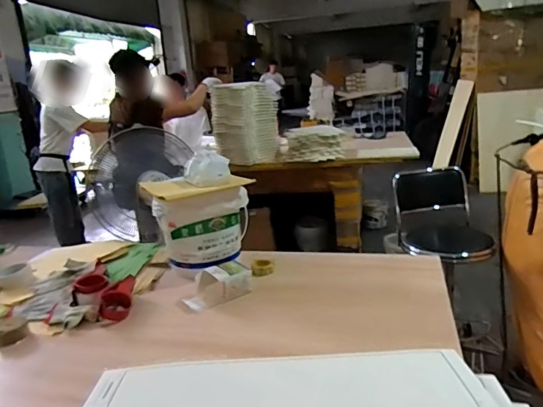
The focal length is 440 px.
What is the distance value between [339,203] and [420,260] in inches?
64.35

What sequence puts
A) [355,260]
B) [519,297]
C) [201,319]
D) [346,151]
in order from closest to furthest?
[201,319] < [355,260] < [519,297] < [346,151]

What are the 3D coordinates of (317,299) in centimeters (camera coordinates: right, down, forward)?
(11.9, 24.9, 114.8)

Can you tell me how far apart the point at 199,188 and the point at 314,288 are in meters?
0.413

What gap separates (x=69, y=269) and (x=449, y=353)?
114.3 centimetres

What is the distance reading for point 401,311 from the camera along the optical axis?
41.91 inches

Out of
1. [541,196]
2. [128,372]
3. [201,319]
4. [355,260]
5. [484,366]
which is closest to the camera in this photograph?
[128,372]

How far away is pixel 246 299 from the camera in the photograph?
113.9cm

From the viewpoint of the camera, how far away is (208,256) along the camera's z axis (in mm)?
1257

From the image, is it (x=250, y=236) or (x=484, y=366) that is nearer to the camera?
(x=484, y=366)

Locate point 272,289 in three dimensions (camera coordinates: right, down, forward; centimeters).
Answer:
(0.4, 22.8, 118.1)

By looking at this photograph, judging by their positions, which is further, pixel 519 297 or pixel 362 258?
pixel 519 297

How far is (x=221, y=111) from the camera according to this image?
2784 mm

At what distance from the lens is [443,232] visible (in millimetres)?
1777

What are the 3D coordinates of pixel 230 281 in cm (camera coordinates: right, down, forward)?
(-10.3, 19.6, 111.6)

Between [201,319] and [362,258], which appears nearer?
[201,319]

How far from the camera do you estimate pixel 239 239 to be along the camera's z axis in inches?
51.18

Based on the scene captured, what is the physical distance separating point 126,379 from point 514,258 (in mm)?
1515

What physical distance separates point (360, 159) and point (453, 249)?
106.6 centimetres

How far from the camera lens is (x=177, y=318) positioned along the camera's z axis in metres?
1.066

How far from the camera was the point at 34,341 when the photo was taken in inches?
40.84

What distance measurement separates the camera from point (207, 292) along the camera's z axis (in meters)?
1.090

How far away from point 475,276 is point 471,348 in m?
0.779
